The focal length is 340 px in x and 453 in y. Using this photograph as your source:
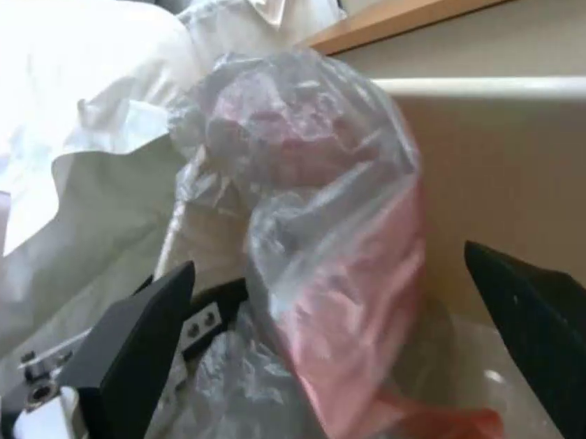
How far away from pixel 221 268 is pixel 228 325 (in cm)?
2.7

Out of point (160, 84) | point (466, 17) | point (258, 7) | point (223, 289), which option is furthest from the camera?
point (258, 7)

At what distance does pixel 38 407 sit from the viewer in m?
0.069

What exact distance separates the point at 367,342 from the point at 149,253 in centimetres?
40.0

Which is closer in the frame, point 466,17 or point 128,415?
point 128,415

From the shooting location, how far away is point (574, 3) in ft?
0.808

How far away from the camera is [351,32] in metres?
0.371

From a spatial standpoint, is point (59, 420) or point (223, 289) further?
point (223, 289)

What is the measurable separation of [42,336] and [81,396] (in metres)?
0.382

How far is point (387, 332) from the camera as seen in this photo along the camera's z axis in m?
0.106

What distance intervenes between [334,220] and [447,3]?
0.853 ft

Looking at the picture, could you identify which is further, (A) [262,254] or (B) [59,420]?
(A) [262,254]

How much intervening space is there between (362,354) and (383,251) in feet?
0.082

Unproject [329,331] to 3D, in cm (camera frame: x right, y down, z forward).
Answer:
(1.1, 2.5, 9.9)

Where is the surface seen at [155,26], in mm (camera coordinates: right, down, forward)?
(-162, -171, 407)

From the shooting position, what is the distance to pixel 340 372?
3.84 inches

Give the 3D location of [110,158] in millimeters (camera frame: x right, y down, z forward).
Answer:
(-189, -48, 357)

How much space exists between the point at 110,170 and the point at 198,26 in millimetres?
258

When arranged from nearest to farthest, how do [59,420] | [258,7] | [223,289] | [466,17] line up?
1. [59,420]
2. [223,289]
3. [466,17]
4. [258,7]

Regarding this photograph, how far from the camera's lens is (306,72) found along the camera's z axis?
12.8 centimetres

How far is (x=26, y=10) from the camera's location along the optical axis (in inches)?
14.00

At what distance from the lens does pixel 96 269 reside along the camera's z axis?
15.67 inches

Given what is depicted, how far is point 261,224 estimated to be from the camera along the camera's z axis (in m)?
0.120
